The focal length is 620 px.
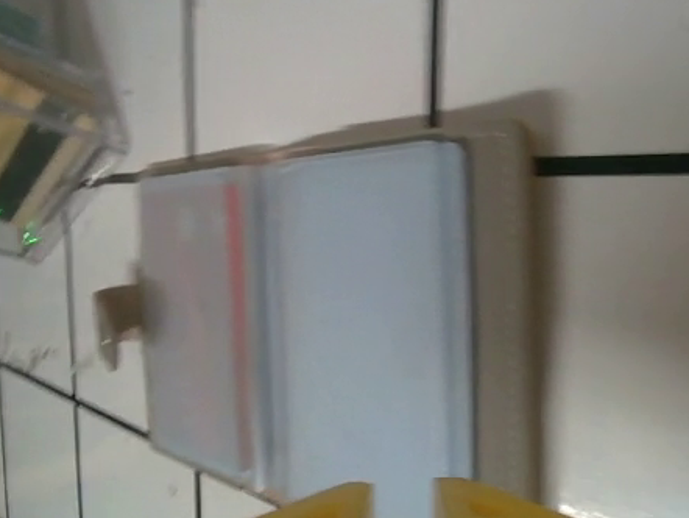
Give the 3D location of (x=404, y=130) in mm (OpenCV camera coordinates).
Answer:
(14, -30, 147)

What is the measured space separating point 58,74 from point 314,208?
0.135m

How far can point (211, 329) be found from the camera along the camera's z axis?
0.194m

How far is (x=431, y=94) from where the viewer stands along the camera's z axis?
0.141 meters

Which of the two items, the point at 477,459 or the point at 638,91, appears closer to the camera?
the point at 638,91

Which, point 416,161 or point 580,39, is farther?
point 416,161

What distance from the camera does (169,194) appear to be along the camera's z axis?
20.9cm

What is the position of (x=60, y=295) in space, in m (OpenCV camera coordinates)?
(-0.130, 0.017, 0.292)

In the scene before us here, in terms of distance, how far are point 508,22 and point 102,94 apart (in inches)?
6.87

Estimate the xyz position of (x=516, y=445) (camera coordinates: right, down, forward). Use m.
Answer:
(0.036, 0.039, 0.124)

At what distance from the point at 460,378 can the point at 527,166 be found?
4.7 cm

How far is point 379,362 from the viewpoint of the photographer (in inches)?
5.77

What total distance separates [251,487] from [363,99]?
0.119 m

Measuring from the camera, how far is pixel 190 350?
0.203m

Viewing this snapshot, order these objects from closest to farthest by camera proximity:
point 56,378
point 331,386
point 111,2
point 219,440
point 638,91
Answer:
1. point 638,91
2. point 331,386
3. point 219,440
4. point 111,2
5. point 56,378

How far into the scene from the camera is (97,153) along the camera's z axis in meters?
0.249

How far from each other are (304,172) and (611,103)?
7.9 cm

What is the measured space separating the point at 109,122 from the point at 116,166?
0.054 ft

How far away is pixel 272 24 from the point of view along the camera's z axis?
0.178 metres

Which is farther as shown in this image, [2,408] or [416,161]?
[2,408]

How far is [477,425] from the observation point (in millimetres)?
130

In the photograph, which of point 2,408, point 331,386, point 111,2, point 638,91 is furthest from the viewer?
point 2,408

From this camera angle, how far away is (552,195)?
4.77 inches
